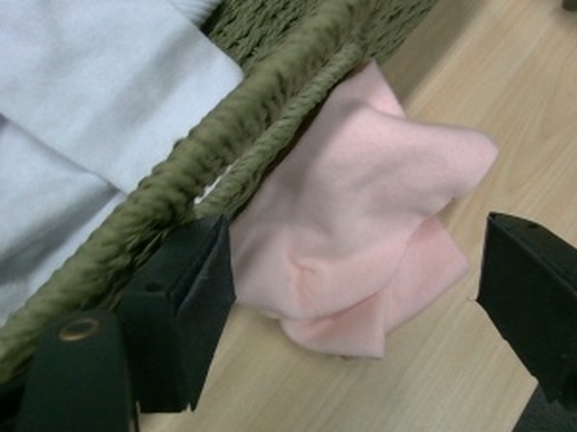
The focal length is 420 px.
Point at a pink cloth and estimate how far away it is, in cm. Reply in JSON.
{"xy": [347, 256], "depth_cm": 18.1}
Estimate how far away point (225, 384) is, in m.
0.182
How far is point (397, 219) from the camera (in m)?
0.185
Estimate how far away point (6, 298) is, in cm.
15.0
